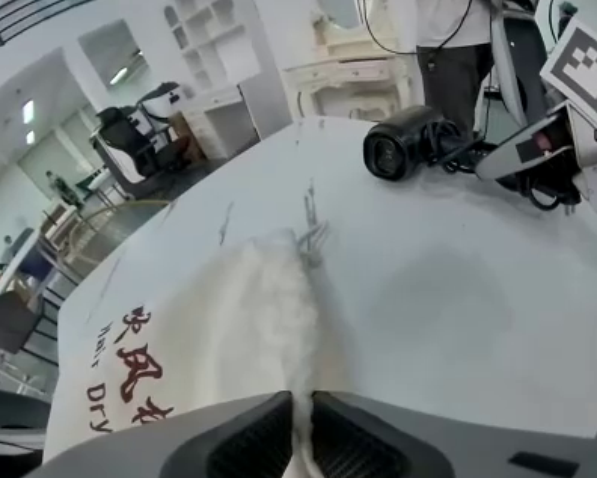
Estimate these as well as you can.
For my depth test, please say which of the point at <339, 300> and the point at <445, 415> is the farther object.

The point at <339, 300>.

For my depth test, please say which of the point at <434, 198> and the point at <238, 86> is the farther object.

The point at <238, 86>.

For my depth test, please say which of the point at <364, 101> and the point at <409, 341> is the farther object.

The point at <364, 101>.

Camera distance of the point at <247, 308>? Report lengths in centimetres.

18 cm.

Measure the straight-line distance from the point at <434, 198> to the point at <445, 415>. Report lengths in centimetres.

23 cm.

